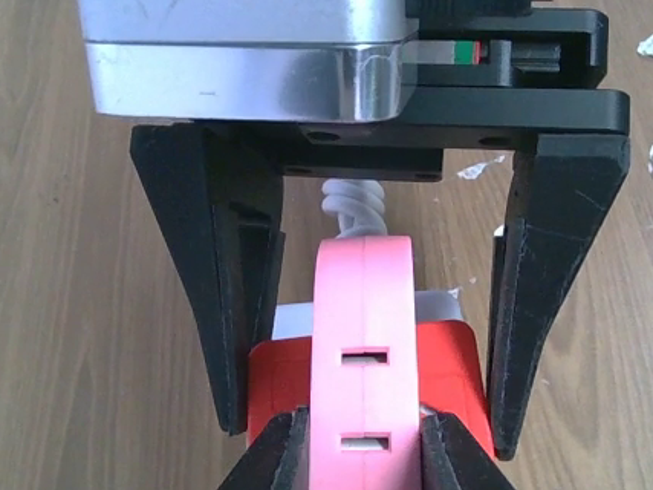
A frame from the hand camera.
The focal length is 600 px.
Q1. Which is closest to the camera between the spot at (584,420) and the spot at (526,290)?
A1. spot at (526,290)

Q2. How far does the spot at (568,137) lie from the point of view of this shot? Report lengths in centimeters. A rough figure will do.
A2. 12

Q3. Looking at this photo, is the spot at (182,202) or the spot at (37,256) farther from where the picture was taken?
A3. spot at (37,256)

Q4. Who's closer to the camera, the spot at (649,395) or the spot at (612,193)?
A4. spot at (612,193)

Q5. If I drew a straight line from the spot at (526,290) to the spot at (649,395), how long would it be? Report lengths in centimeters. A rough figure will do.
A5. 12

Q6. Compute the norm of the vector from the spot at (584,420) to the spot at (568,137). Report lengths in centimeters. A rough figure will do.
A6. 14

